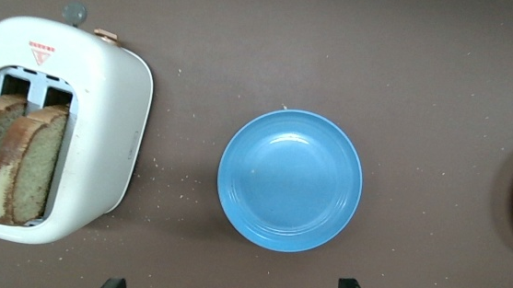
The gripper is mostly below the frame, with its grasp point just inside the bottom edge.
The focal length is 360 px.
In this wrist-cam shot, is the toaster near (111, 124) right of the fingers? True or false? false
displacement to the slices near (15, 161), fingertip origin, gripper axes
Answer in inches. 7.1 inches left / 1.7 inches up / 4.7 inches forward
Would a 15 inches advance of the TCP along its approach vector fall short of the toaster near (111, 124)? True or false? false
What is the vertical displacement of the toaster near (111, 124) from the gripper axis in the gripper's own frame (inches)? 2.8 inches up
